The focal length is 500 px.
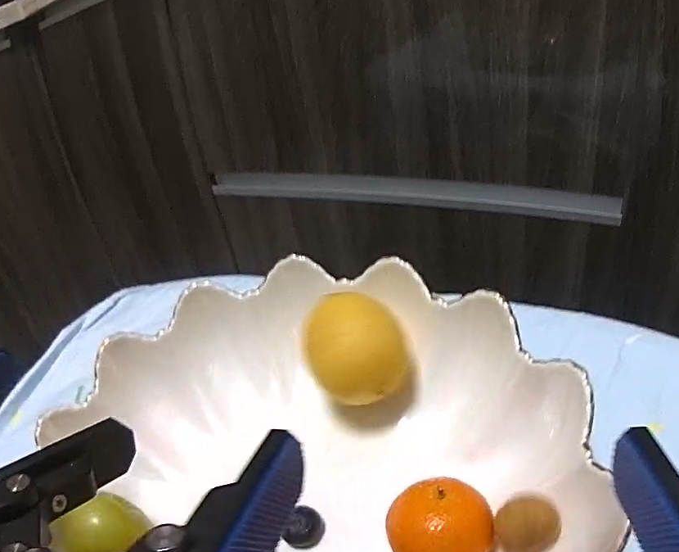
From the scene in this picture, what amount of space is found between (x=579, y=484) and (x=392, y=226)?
517 mm

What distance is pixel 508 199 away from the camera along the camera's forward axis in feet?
1.862

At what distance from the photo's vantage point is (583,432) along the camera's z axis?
18.0cm

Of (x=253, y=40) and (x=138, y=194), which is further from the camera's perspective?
(x=138, y=194)

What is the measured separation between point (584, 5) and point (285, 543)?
0.506 m

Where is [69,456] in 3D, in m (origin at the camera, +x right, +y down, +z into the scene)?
(-0.079, 0.048, 0.122)

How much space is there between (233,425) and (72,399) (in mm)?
149

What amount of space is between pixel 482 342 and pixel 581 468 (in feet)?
0.273

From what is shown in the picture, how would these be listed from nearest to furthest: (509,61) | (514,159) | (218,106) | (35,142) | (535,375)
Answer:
(535,375)
(509,61)
(514,159)
(218,106)
(35,142)

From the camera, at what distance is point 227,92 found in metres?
0.646

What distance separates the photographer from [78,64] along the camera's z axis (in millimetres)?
726

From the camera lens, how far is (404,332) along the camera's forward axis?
0.890 ft

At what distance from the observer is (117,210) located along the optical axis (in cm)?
90.7

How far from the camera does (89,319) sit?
1.328ft

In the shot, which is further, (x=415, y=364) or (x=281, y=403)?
(x=281, y=403)

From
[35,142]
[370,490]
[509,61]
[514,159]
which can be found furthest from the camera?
[35,142]

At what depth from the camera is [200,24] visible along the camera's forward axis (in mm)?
597

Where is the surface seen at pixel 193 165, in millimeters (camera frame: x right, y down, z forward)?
(-231, -169, 752)

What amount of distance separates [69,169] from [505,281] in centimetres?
83.7

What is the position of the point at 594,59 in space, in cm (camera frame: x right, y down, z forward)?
(24.4, -22.4, 43.0)

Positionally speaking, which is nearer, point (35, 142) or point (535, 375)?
point (535, 375)

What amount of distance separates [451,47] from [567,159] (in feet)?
0.582

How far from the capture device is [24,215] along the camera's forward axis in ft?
2.673
